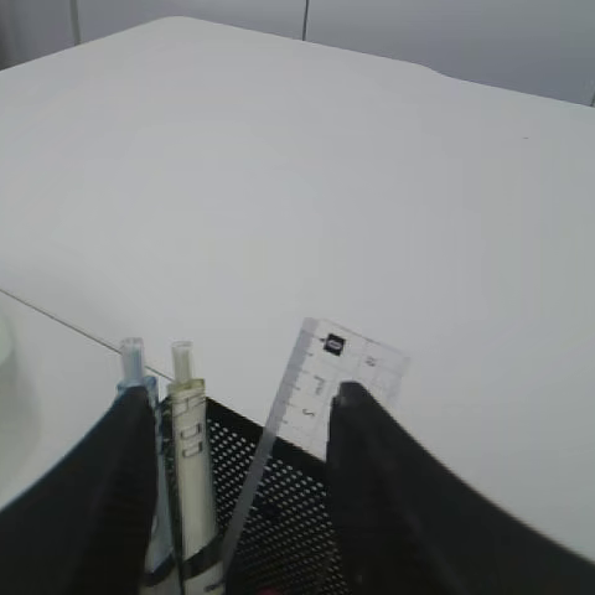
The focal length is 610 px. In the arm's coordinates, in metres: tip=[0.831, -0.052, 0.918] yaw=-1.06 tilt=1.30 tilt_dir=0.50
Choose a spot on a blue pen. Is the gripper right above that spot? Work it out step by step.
Blue pen: pixel (161, 577)
Where the gripper would land: (224, 563)
Gap right in the image ≈ -0.017 m
Gap up in the image ≈ -0.003 m
Image right, in the arm's axes = (cos(yaw), sin(yaw)) = (cos(-1.06), sin(-1.06)) = (0.489, -0.872)
Image up, in the arm's axes = (-sin(yaw), cos(yaw)) = (0.872, 0.489)
Move = gap right × image right + gap up × image up = -0.017 × (0.489, -0.872) + (-0.003) × (0.872, 0.489) = (-0.011, 0.013) m
Goal = tip + move = (0.831, -0.052) + (-0.011, 0.013) = (0.820, -0.039) m
Distance to move = √((-0.011)² + 0.013²) = 0.017 m
Lined up (within 0.02 m)? 0.017 < 0.02, so yes
